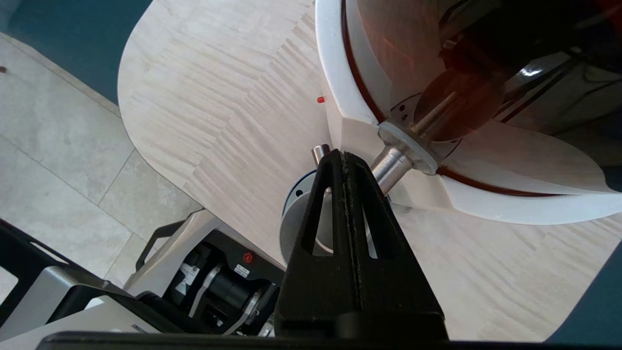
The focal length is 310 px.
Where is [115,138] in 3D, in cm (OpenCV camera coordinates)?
(-79.7, -15.1, 126.9)

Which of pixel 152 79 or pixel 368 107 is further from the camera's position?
pixel 152 79

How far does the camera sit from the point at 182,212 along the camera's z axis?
1213 millimetres

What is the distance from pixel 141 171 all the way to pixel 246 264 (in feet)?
2.094

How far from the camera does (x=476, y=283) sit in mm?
369

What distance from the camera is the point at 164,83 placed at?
421 millimetres

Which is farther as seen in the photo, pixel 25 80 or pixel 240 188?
pixel 25 80

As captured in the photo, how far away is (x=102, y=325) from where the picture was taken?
0.415 m

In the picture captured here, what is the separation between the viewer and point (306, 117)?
1.314 feet

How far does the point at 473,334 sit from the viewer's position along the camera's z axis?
36.6 centimetres

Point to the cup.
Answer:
(291, 228)

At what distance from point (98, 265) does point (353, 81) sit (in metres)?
1.463

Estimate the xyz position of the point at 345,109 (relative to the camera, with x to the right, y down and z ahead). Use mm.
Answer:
(16, -32, 151)

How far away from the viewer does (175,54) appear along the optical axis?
42.3 cm

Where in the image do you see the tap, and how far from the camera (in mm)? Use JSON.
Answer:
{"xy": [391, 163], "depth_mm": 141}

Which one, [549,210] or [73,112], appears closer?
[549,210]

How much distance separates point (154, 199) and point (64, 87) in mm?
637

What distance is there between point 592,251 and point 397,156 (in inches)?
14.79

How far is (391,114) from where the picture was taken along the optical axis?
13.9 cm
